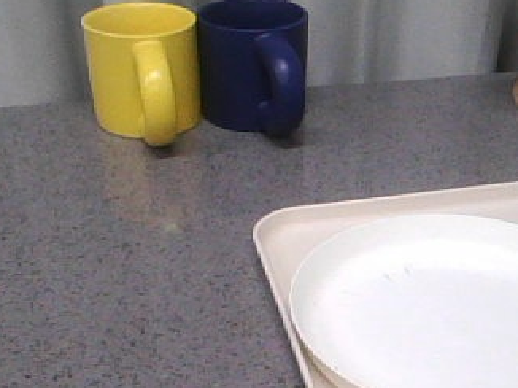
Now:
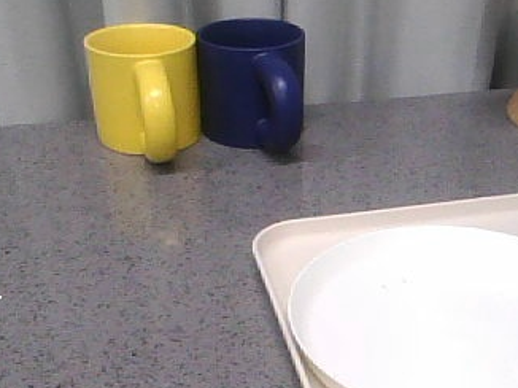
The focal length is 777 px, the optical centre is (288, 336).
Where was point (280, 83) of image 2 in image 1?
[282, 65]
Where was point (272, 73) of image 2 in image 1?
[274, 55]
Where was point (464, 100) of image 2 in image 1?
[470, 84]
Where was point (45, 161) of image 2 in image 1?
[42, 144]
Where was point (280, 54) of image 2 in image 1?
[282, 36]
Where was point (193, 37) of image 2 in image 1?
[193, 17]
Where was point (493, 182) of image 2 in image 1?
[497, 168]
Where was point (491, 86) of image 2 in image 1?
[497, 69]
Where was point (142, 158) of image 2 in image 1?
[141, 141]
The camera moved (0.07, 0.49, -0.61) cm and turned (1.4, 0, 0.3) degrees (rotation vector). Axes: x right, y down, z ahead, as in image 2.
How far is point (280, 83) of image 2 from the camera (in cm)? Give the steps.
Match in image 1: (282, 65)
Lens distortion: small
Corrected for the turn = (282, 65) rotated by (-1.4, 0, -0.3) degrees = (281, 86)
Shift in y = 86 - 83 = 3 px, too small to triangulate
Estimated depth: about 58.0 cm
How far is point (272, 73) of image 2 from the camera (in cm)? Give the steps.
Match in image 1: (274, 55)
Lens distortion: small
Corrected for the turn = (274, 55) rotated by (-1.4, 0, -0.3) degrees = (273, 76)
Shift in y = 76 - 73 = 3 px, too small to triangulate
Estimated depth: about 58.5 cm
